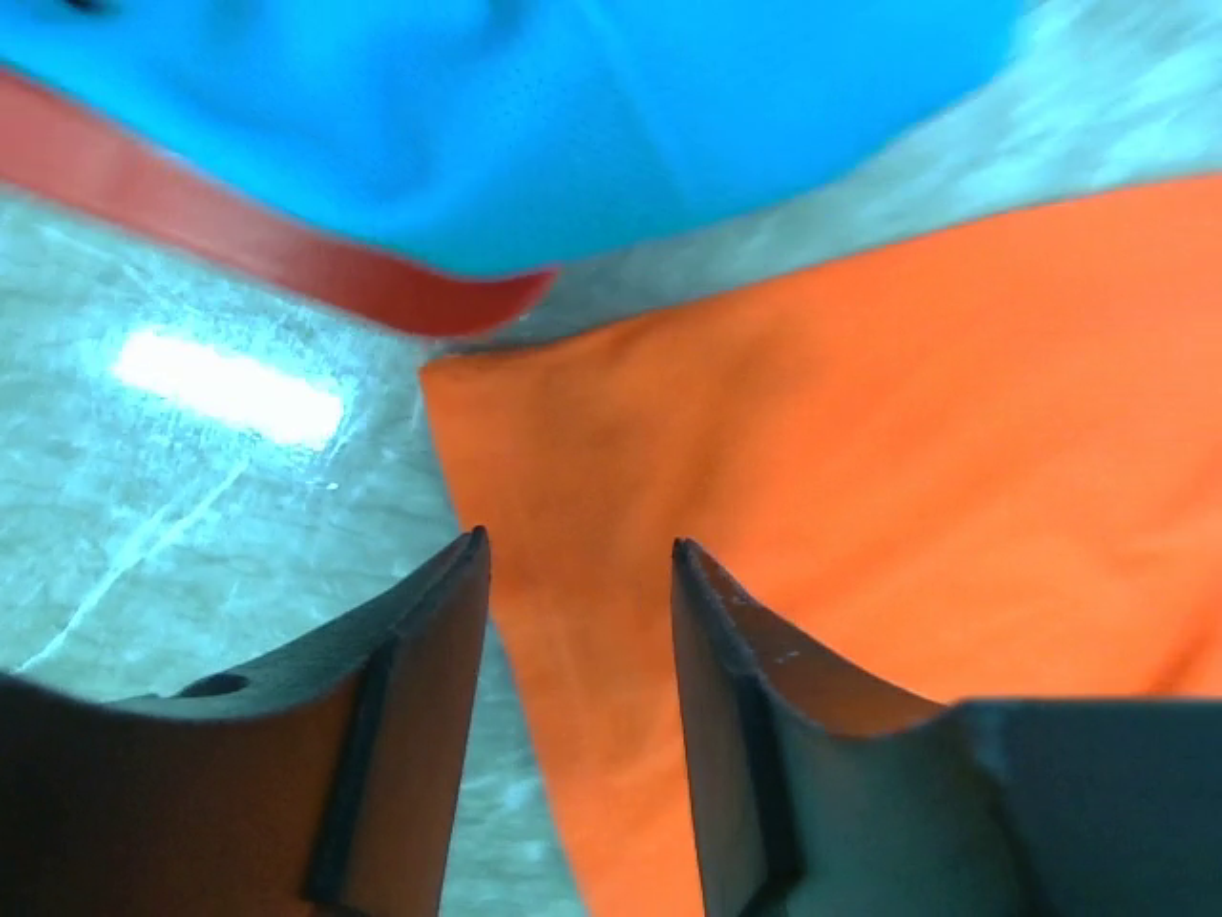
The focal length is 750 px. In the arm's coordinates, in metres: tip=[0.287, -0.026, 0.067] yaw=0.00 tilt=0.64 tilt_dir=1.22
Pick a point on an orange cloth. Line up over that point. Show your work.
Orange cloth: pixel (944, 440)
Going straight down, the gripper lands at: (536, 470)
Error right in the image ≈ 0.126 m
Error up in the image ≈ 0.003 m
Image right, in the arm's axes = (cos(yaw), sin(yaw)) = (cos(0.00), sin(0.00)) = (1.000, 0.000)
Image up, in the arm's axes = (-sin(yaw), cos(yaw)) = (0.000, 1.000)
Move = error right × image right + error up × image up = 0.126 × (1.000, 0.000) + 0.003 × (0.000, 1.000) = (0.126, 0.003) m
Target = tip + move = (0.287, -0.026) + (0.126, 0.003) = (0.413, -0.023) m
Length of the move = √(0.126² + 0.003²) = 0.126 m
Already lined up (within 0.02 m)? 0.126 ≥ 0.02, so no
